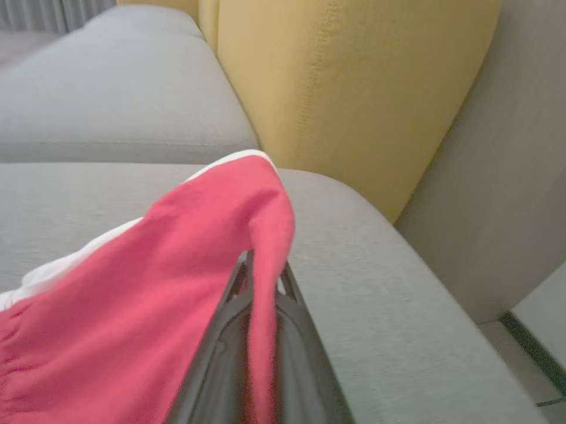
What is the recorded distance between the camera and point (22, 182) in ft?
0.87

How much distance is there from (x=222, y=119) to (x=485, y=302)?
2.250ft

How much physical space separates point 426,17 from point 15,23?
3.77 m

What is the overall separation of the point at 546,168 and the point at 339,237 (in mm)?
356

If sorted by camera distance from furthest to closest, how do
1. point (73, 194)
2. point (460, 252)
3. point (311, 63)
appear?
1. point (460, 252)
2. point (311, 63)
3. point (73, 194)

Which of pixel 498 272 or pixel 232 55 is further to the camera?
pixel 232 55

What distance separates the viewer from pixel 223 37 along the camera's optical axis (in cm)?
112.6

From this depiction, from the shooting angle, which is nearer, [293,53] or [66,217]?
[66,217]

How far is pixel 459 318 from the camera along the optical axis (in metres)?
0.25

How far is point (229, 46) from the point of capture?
1.01 m

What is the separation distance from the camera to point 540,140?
442 mm

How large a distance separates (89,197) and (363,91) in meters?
0.39

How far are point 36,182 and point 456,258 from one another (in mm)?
658

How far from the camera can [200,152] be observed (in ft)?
1.65

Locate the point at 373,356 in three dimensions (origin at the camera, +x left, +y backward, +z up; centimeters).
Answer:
(-6.3, -19.9, -10.1)

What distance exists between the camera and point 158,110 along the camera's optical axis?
527 millimetres

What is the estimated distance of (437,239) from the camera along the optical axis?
598 millimetres

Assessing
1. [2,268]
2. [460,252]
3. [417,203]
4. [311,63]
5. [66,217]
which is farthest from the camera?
[417,203]

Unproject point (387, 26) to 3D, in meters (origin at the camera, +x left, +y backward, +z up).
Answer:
(-0.136, -0.409, 0.244)

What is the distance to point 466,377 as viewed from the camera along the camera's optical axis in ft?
0.66

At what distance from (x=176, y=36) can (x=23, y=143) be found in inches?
37.73

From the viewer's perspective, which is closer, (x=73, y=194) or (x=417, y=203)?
(x=73, y=194)

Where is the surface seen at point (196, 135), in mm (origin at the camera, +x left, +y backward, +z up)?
(152, -508, 133)
